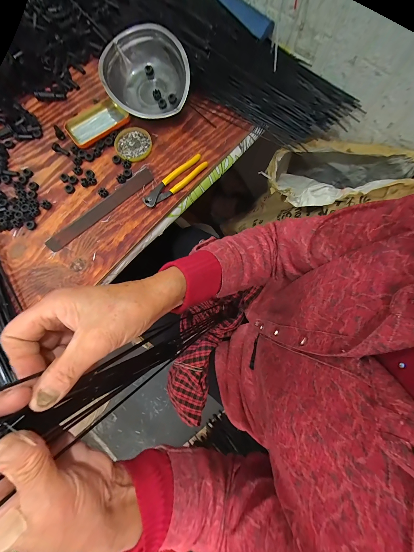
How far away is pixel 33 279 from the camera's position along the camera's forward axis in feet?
1.54

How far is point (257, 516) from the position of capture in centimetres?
22.8

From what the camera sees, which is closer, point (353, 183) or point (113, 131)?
point (113, 131)

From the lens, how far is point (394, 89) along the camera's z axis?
19.73 inches

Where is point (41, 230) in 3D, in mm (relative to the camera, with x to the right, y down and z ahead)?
(-362, -101, 489)

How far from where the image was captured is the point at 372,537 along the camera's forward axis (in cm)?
14.1

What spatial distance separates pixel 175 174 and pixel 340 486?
1.739 ft

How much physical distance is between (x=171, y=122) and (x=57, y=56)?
35.7 centimetres

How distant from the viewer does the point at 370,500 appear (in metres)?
0.15

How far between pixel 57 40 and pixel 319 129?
70.2 centimetres

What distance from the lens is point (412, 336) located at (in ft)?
0.49

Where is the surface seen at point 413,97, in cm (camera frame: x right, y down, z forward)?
(47.1, -40.7, 49.4)

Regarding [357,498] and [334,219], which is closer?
[357,498]

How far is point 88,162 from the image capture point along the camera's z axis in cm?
52.0

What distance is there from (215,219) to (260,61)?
2.488 feet

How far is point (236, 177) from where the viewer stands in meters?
1.13

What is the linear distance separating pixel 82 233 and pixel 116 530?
0.47 m

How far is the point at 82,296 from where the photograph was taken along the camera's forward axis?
7.14 inches

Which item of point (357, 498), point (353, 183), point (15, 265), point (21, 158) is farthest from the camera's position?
point (353, 183)

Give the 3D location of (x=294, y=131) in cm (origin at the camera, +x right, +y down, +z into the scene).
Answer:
(21.3, -35.3, 53.1)

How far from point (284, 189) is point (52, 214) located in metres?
0.58

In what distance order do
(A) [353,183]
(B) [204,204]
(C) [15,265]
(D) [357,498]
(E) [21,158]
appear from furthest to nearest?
1. (B) [204,204]
2. (A) [353,183]
3. (E) [21,158]
4. (C) [15,265]
5. (D) [357,498]
